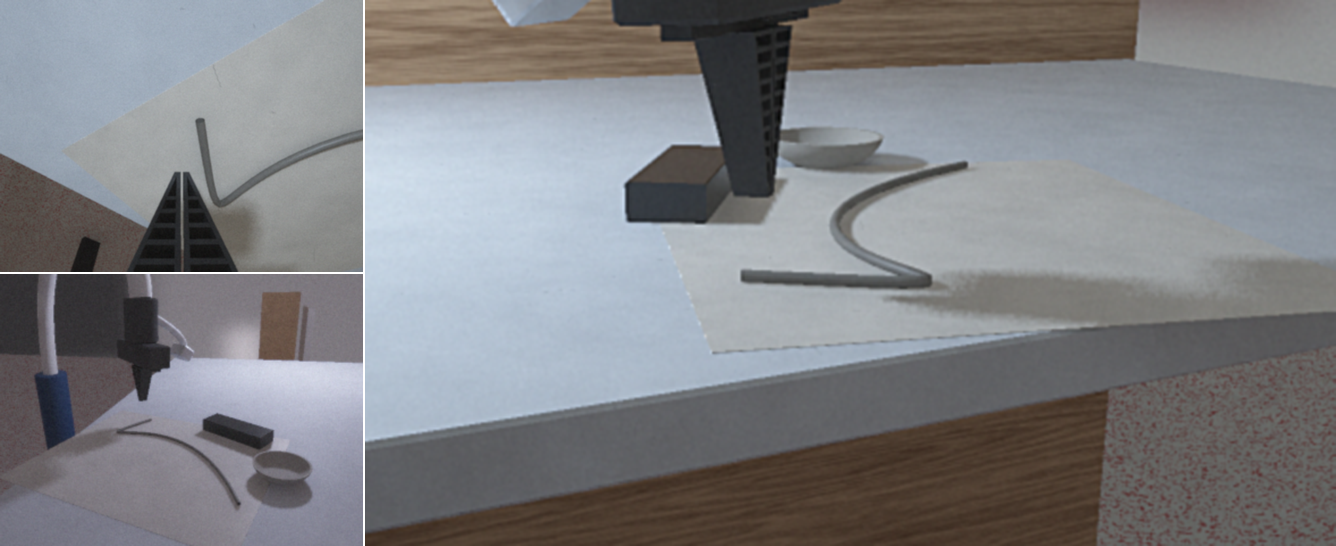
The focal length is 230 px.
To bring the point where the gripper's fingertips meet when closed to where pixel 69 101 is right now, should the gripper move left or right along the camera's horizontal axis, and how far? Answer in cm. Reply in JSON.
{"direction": "left", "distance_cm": 6.3}

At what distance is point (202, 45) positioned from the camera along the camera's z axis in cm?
11.1

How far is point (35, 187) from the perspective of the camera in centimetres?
142.3

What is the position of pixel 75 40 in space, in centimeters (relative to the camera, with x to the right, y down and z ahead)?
(-5.1, -4.6, 10.9)

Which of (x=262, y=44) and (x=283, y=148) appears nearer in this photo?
(x=262, y=44)

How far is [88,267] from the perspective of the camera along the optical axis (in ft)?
5.447

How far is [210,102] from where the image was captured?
13.0cm

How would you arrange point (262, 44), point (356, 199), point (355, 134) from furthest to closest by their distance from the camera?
1. point (356, 199)
2. point (355, 134)
3. point (262, 44)

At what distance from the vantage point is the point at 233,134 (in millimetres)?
144

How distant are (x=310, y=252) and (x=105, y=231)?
177.2cm

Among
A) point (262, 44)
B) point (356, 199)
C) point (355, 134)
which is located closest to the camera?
point (262, 44)

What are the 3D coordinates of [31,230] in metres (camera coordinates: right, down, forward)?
(-1.121, 0.702, 1.709)

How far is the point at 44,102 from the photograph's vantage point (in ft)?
0.422

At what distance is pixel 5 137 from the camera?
143mm

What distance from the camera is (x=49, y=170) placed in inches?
6.35

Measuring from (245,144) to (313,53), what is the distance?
0.062m

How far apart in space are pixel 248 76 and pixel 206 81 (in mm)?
22

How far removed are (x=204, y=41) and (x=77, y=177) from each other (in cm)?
12.8

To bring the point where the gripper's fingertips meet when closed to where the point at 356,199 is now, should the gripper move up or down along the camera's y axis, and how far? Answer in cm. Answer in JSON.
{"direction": "down", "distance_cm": 2.9}

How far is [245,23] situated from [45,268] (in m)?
2.674

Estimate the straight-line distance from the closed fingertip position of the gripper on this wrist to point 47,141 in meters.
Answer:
0.095

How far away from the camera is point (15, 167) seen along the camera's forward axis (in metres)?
1.318

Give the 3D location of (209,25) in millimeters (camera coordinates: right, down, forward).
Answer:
(13, -51, 106)

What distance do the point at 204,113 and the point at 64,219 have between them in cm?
183.6

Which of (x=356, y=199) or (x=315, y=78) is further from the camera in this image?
(x=356, y=199)

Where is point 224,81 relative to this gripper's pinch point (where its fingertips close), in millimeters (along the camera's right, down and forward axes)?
(23, -52, 13)

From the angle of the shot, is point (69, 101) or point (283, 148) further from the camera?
point (283, 148)
